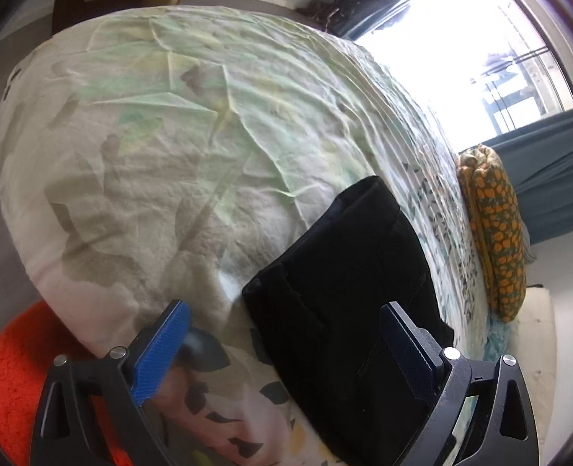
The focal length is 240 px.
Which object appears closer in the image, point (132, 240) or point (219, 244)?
point (132, 240)

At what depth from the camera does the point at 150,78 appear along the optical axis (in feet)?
0.43

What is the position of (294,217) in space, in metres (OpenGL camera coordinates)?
(0.006, 0.012, -0.176)

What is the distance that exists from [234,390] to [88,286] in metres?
0.09

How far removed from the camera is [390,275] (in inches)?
6.30

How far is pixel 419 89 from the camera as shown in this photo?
3.314 ft

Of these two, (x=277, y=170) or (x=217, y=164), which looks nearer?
(x=217, y=164)

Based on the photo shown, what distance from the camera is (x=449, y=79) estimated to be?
171.0 cm

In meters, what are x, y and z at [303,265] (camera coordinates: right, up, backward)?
(0.009, -0.018, -0.128)

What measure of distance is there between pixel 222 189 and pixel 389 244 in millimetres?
123

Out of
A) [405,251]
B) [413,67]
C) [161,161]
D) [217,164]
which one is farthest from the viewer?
[413,67]

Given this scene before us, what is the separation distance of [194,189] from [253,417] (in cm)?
14.1

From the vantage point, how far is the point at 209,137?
0.495ft

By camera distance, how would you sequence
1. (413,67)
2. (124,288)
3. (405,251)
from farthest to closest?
(413,67) > (405,251) > (124,288)

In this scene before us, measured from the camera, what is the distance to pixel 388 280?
15.9 centimetres

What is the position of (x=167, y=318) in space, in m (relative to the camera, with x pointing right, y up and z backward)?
(-0.049, -0.035, -0.084)

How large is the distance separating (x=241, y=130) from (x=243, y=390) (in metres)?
0.18

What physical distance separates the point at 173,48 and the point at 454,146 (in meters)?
1.67

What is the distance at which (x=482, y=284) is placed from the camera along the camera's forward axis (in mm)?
887

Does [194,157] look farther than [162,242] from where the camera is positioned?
Yes

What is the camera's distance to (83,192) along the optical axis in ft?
0.30

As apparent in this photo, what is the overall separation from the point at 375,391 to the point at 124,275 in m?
0.18

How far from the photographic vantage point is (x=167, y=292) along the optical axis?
0.340 feet
